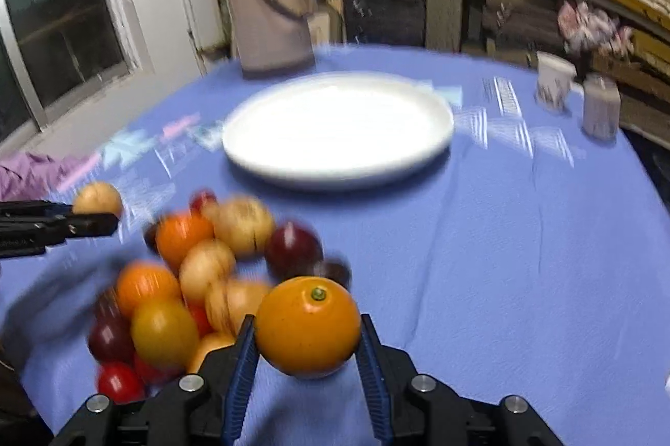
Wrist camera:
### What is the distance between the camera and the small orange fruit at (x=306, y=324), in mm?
95 mm

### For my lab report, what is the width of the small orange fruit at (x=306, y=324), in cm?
3.5 cm

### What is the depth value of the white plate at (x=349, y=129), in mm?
348 mm

